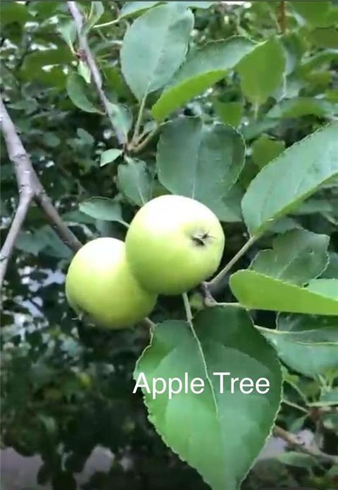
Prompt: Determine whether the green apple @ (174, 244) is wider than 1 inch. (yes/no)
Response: yes

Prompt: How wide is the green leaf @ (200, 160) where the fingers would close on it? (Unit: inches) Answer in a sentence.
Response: In reality, the green leaf @ (200, 160) is 1.9 inches wide.

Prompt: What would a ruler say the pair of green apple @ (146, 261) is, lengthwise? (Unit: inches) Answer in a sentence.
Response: The span of the pair of green apple @ (146, 261) along its longest direction is 3.4 inches.

